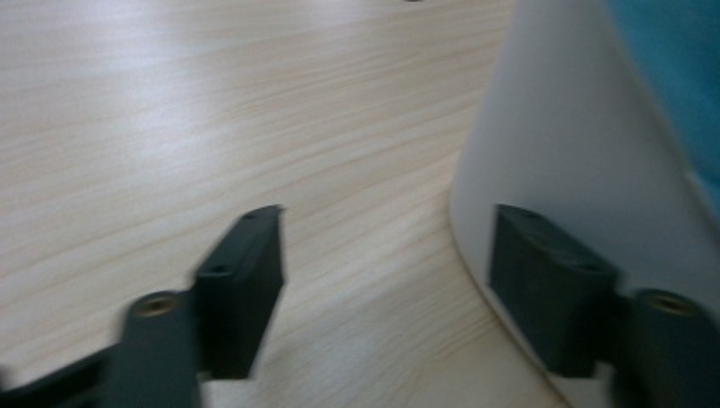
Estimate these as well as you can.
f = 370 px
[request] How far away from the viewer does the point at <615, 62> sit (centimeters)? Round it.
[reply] 7 centimeters
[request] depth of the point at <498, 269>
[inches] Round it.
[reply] 4 inches
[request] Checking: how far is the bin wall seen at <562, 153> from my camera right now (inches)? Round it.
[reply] 3 inches
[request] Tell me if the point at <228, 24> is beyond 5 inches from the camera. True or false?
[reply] True
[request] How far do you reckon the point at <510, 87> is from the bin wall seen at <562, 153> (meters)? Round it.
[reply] 0.03 meters
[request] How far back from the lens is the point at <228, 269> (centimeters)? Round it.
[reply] 7 centimeters
